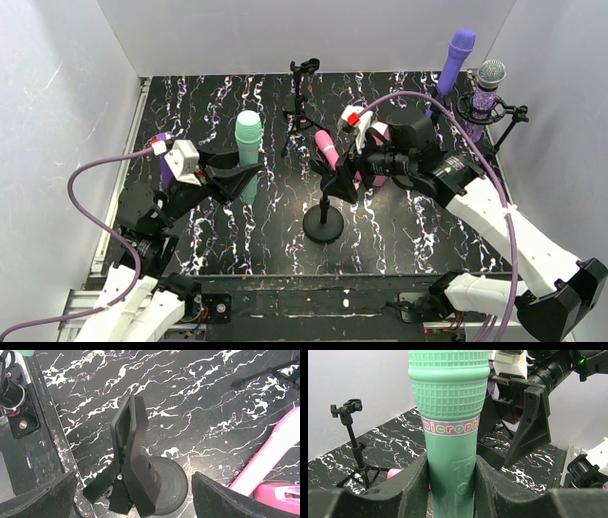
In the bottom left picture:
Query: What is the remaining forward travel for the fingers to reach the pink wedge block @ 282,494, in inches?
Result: 2 inches.
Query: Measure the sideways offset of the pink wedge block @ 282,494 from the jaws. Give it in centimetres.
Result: Right 21 centimetres.
